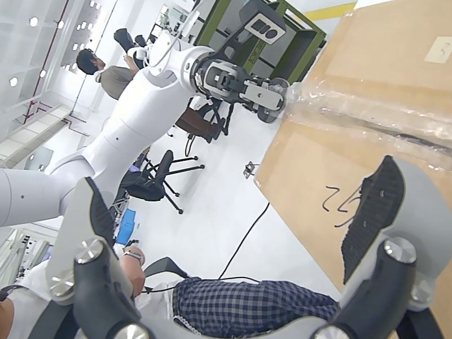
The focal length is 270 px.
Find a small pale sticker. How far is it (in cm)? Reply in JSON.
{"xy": [444, 44], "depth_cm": 18.8}
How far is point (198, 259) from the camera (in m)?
2.183
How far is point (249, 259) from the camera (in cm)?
161.8
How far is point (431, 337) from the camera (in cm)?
6.8
